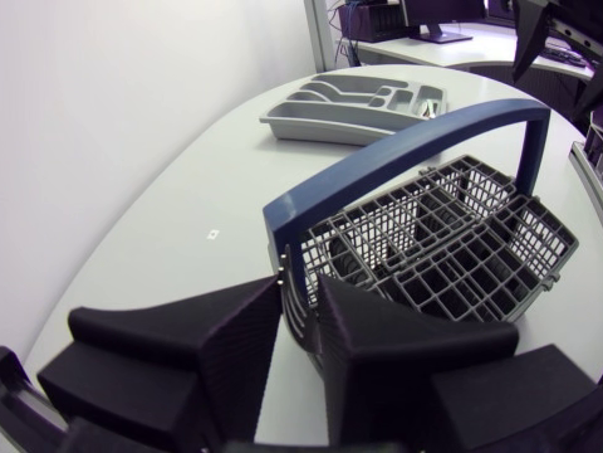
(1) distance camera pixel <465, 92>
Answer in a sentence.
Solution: Pixel <465, 92> lies at roughly 0.61 meters from the camera.
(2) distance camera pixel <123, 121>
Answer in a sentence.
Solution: Pixel <123, 121> lies at roughly 0.50 meters from the camera.
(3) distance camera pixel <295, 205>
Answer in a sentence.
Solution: Pixel <295, 205> lies at roughly 0.11 meters from the camera.
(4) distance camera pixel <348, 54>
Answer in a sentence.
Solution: Pixel <348, 54> lies at roughly 1.29 meters from the camera.
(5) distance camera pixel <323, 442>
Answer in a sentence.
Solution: Pixel <323, 442> lies at roughly 0.20 meters from the camera.
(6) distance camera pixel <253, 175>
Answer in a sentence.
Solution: Pixel <253, 175> lies at roughly 0.51 meters from the camera.
